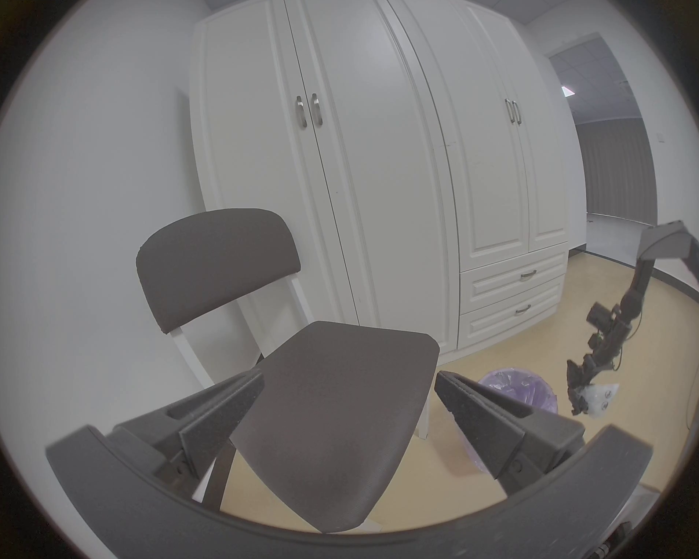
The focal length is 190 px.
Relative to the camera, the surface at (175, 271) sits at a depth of 28.5 centimeters.
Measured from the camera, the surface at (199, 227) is 32.9 centimeters away.
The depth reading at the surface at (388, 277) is 62.3 centimeters.
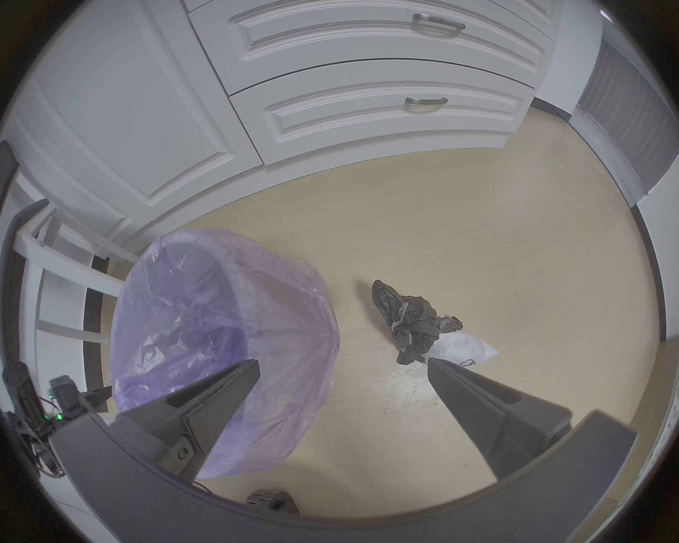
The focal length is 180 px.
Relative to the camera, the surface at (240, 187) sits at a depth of 43.0 centimeters.
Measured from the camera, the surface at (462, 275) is 33.3 centimeters away.
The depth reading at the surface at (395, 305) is 24.6 centimeters.
